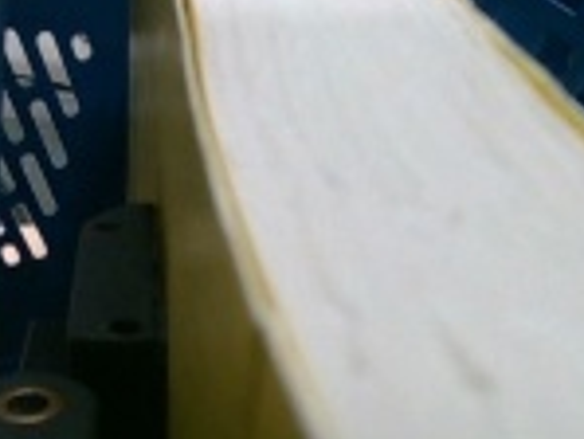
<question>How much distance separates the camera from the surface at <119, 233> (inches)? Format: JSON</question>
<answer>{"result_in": 4}</answer>
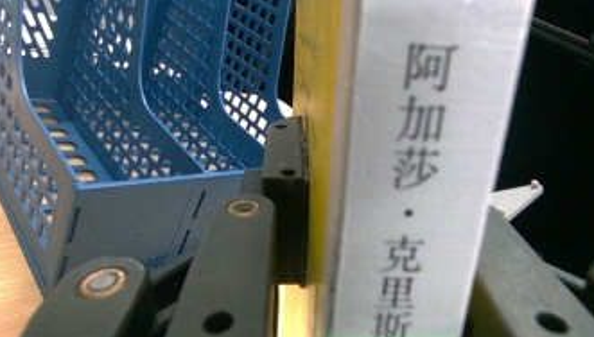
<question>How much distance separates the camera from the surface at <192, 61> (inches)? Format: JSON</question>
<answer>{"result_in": 16}</answer>
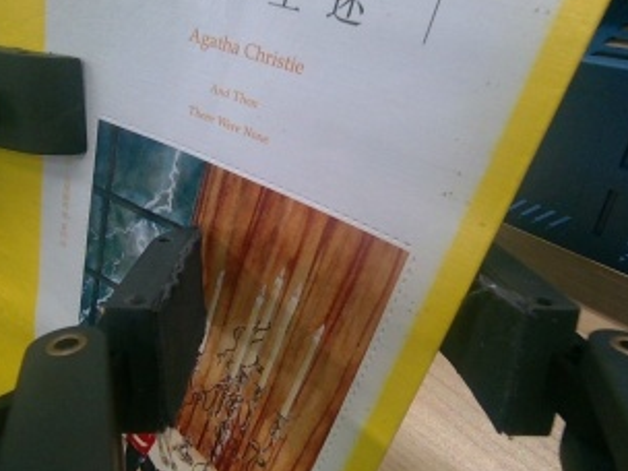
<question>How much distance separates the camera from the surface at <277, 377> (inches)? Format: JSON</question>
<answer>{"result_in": 4}</answer>
